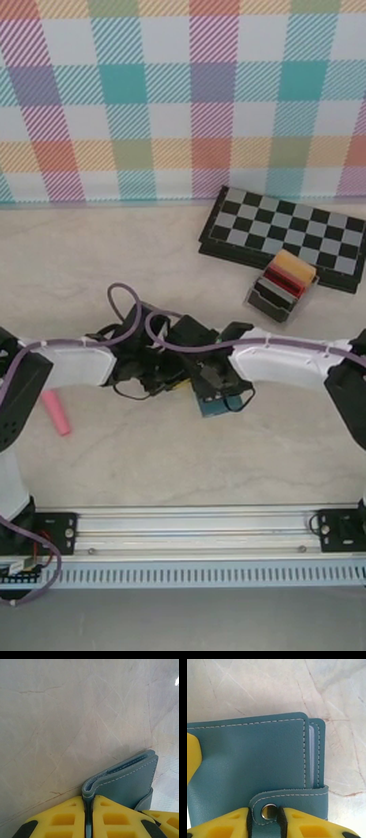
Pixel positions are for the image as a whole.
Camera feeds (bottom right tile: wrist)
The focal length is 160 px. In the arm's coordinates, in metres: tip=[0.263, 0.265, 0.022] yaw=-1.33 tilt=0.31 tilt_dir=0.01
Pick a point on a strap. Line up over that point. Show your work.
Strap: at (290, 800)
Going straight down, the gripper lands at: (266, 816)
Gap right in the image: about 0.014 m
Gap up in the image: about 0.010 m
Image right, in the arm's axes = (cos(yaw), sin(yaw)) = (cos(-1.33), sin(-1.33)) = (0.238, -0.971)
Image up, in the arm's axes = (-sin(yaw), cos(yaw)) = (0.971, 0.238)
Move = gap right * image right + gap up * image up = 0.014 * (0.238, -0.971) + 0.010 * (0.971, 0.238) = (0.013, -0.011) m
New position = tip + move = (0.263, 0.265) + (0.013, -0.011) = (0.276, 0.254) m
Distance to move = sqrt(0.013^2 + (-0.011)^2) = 0.017 m
Lined up before the move (within 0.02 m)? 0.017 < 0.02, so yes
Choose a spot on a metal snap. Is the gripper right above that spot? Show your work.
Metal snap: at (269, 812)
Going straight down, the gripper lands at: (266, 816)
Gap right in the image: about 0.001 m
Gap up in the image: about 0.005 m
Image right, in the arm's axes = (cos(yaw), sin(yaw)) = (cos(-1.33), sin(-1.33)) = (0.238, -0.971)
Image up, in the arm's axes = (-sin(yaw), cos(yaw)) = (0.971, 0.238)
Move = gap right * image right + gap up * image up = 0.001 * (0.238, -0.971) + 0.005 * (0.971, 0.238) = (0.005, 0.000) m
New position = tip + move = (0.263, 0.265) + (0.005, 0.000) = (0.268, 0.265) m
Distance to move = sqrt(0.005^2 + 0.000^2) = 0.005 m
Lined up (within 0.02 m)? 0.005 < 0.02, so yes
